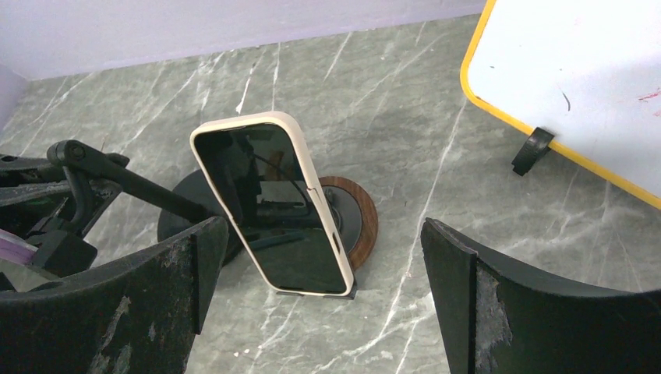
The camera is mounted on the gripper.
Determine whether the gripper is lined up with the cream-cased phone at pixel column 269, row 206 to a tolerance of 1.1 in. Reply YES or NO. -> NO
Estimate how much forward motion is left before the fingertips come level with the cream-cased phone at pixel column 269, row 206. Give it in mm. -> Still 52 mm.
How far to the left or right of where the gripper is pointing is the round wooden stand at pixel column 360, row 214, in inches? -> 1.0 in right to line up with the round wooden stand at pixel column 360, row 214.
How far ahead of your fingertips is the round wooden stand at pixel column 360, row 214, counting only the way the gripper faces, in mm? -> That'd be 84 mm.
